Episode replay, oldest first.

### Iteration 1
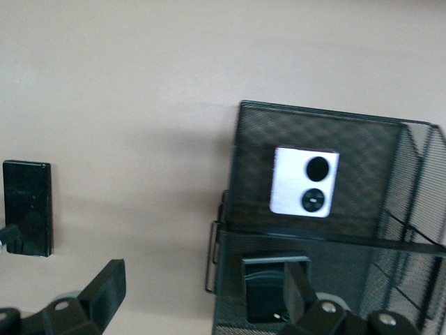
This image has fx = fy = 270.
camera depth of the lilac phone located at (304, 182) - 334 millimeters.

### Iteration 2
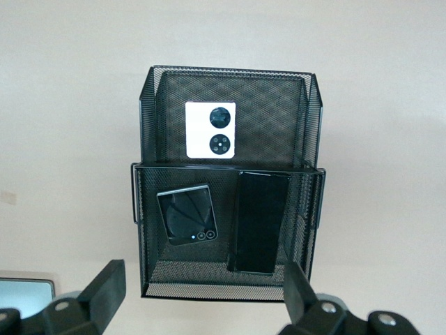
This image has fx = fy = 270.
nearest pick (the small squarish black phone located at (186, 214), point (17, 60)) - The small squarish black phone located at (186, 214).
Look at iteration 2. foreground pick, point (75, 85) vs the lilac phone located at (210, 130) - The lilac phone located at (210, 130).
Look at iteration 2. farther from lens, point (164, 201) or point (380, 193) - Point (380, 193).
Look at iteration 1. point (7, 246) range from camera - 445 millimeters.
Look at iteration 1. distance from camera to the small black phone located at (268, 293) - 302 millimeters.
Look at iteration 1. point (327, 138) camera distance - 402 millimeters.
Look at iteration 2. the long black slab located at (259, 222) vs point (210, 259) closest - The long black slab located at (259, 222).
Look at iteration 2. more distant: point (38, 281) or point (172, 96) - Point (38, 281).
